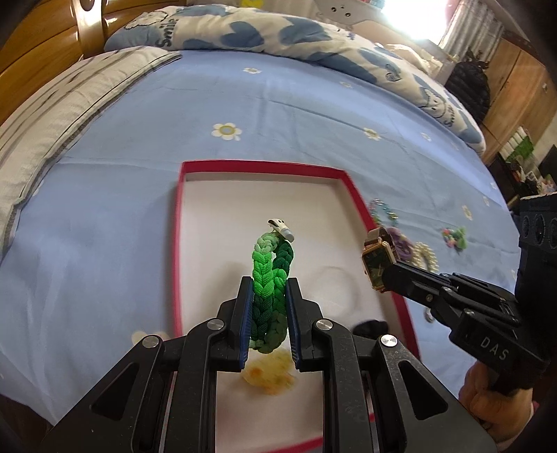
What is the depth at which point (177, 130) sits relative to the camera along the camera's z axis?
0.933 feet

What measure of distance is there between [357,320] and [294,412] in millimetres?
109

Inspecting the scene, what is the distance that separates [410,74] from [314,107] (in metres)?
0.73

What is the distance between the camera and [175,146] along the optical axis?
266mm

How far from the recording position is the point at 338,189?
11.21 inches

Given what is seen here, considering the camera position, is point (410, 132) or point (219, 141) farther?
point (410, 132)

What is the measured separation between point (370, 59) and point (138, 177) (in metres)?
0.88

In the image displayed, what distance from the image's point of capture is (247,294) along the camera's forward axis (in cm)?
10.2

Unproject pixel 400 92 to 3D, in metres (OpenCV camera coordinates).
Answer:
(0.543, -0.567, 0.624)

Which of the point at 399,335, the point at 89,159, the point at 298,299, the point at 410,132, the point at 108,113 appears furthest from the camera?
the point at 410,132

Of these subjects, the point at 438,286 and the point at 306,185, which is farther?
the point at 306,185

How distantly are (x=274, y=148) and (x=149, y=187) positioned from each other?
0.603 ft

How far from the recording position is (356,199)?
259 millimetres

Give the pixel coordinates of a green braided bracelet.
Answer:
[273,275]

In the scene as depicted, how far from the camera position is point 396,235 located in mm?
248

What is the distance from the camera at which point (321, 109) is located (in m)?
0.41

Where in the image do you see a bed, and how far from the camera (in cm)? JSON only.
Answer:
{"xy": [296, 104], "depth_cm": 39.8}

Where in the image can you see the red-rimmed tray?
(178,244)

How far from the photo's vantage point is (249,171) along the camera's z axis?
25.2 cm

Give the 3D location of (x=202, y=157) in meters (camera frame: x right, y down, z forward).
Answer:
(-0.088, -0.096, 0.266)
